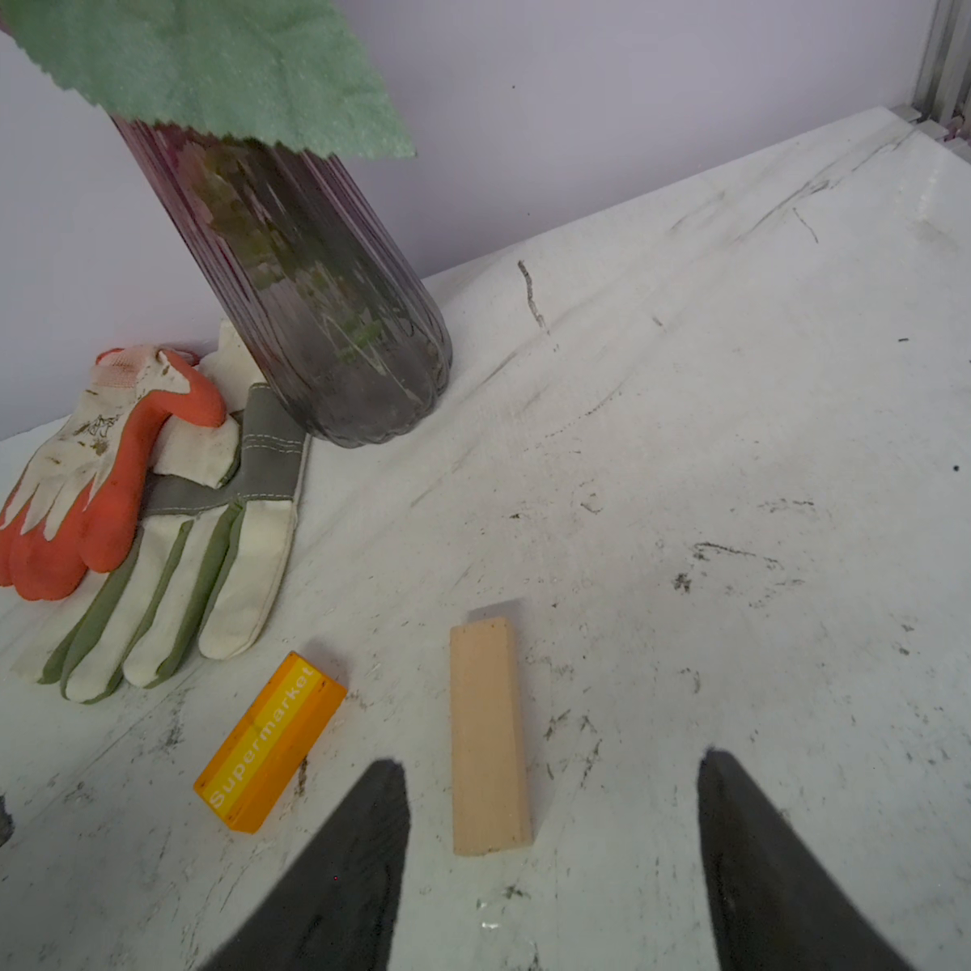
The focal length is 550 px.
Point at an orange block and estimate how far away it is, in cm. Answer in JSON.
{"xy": [243, 780], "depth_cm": 21.3}
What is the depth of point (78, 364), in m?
0.418
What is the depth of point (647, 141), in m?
0.387
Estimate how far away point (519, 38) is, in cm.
33.1
